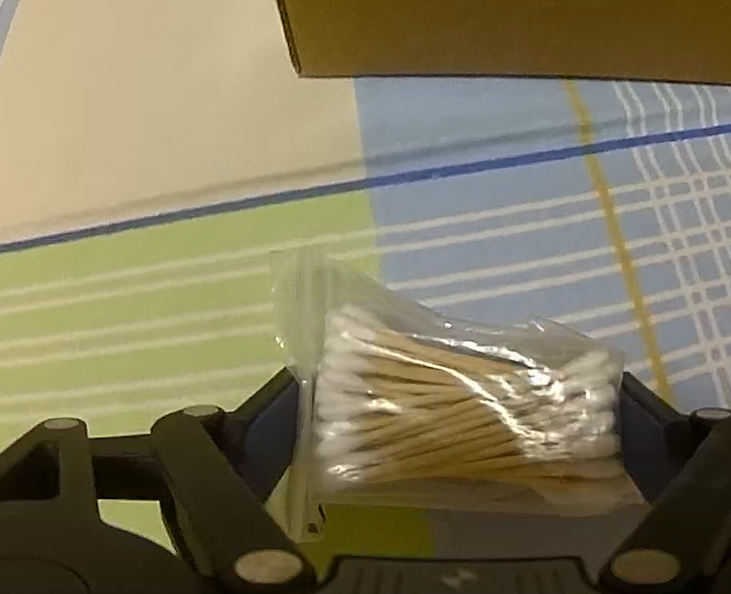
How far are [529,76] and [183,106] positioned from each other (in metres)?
0.11

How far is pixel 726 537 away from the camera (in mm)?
67

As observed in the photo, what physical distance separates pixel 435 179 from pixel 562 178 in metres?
0.04

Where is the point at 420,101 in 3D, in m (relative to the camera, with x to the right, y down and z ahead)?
(0.017, -0.061, 0.194)

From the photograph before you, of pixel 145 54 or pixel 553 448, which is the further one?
pixel 145 54

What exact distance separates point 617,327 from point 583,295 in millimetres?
13

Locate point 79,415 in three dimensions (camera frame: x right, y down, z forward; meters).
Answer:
(-0.082, 0.035, 0.169)

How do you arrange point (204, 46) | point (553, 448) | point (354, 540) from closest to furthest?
point (553, 448) → point (354, 540) → point (204, 46)

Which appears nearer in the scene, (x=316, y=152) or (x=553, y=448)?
(x=553, y=448)

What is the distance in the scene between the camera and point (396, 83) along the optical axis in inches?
7.75

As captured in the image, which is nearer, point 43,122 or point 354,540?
point 354,540

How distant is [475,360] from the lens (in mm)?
140

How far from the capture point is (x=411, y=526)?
0.502 ft

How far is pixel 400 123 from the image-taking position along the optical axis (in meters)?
0.19

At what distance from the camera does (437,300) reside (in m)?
0.17

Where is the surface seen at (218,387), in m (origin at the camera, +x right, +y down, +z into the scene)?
(-0.040, 0.024, 0.170)

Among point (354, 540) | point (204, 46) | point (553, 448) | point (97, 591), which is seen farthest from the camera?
point (204, 46)

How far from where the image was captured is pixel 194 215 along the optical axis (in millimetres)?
187

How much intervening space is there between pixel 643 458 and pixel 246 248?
0.12 meters

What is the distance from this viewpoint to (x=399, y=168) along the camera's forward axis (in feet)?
0.61

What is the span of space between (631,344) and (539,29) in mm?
94

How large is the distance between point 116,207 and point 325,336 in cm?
8.8

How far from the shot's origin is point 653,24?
163 mm
